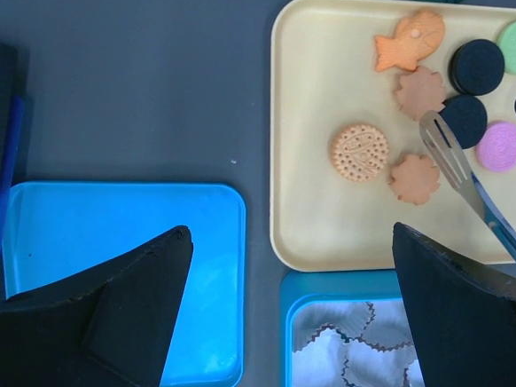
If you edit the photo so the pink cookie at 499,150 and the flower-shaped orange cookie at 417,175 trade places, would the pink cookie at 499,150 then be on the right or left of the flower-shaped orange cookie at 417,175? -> left
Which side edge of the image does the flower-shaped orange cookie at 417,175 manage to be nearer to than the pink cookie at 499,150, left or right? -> left
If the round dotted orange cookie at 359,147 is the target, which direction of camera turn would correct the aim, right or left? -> right
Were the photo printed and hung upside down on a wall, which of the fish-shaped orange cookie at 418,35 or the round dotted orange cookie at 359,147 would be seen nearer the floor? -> the fish-shaped orange cookie
